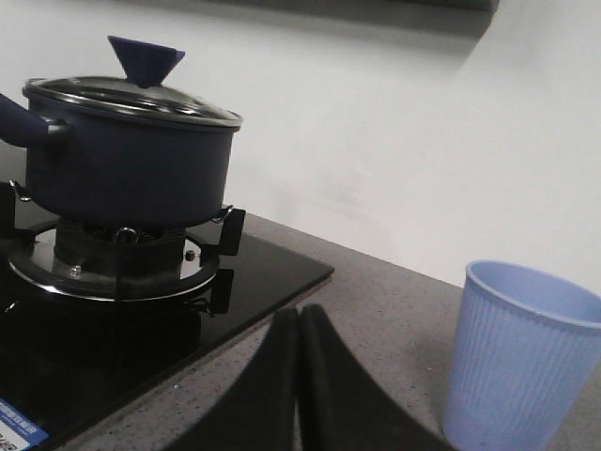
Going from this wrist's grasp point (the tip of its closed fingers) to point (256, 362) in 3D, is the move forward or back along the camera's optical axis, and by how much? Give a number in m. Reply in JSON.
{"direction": "back", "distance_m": 0.032}

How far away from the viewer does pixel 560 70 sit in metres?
0.480

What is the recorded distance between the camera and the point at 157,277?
39.0cm

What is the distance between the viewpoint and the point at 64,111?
32.0 centimetres

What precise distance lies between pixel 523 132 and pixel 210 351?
0.397 meters

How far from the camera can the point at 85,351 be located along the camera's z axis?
29.3 centimetres

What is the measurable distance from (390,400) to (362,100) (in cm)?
53.1

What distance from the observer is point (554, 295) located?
0.293m

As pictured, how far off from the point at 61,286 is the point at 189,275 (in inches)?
4.01

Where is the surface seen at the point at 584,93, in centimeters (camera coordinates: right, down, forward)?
(29.2, -12.3, 47.4)

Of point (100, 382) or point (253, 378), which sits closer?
point (253, 378)

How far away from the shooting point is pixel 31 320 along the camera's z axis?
0.311 meters

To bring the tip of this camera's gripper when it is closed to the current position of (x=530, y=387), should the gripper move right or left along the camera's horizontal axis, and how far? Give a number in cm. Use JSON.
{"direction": "right", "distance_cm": 11.9}

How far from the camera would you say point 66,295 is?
349mm

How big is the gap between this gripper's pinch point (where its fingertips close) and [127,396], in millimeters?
193

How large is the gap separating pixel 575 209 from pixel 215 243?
38.1 cm

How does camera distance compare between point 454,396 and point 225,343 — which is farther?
point 225,343

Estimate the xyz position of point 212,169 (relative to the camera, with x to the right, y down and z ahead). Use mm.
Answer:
(-69, -37, 377)

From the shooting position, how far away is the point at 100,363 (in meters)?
0.285

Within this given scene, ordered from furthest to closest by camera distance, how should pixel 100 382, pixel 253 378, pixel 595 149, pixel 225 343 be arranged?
pixel 595 149, pixel 225 343, pixel 100 382, pixel 253 378

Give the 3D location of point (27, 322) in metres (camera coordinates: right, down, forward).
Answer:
(-0.179, 0.072, 0.309)

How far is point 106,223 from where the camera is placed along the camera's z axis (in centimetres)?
33.8

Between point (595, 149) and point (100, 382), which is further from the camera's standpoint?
point (595, 149)

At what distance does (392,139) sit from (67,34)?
571mm

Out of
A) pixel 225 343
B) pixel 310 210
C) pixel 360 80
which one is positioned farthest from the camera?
pixel 310 210

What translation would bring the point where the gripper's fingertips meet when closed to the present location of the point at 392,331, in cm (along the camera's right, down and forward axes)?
(8.3, 7.4, 30.3)

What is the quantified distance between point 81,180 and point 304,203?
0.341 metres
